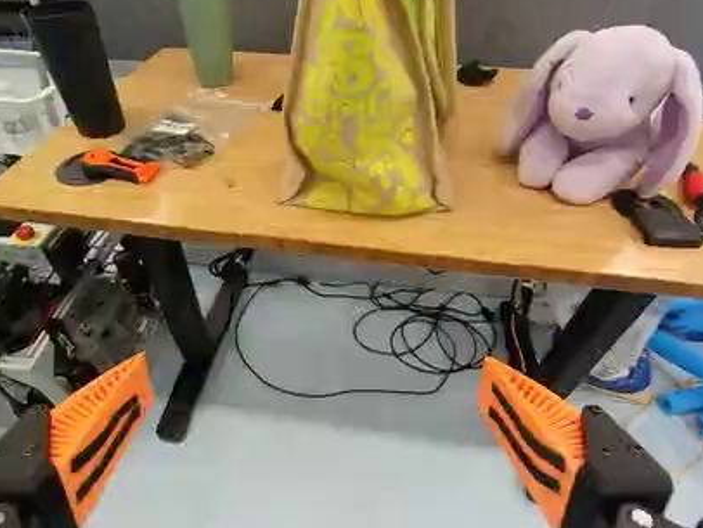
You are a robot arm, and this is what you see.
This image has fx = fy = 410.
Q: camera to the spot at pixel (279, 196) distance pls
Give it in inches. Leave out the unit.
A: 20.5
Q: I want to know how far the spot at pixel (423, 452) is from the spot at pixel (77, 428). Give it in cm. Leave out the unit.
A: 103.1
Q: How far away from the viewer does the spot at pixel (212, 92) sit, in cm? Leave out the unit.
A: 76.0
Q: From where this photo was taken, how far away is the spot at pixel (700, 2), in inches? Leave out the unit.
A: 35.9
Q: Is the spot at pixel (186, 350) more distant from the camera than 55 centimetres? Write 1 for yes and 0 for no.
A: 1
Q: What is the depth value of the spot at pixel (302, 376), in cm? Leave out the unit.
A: 115.0
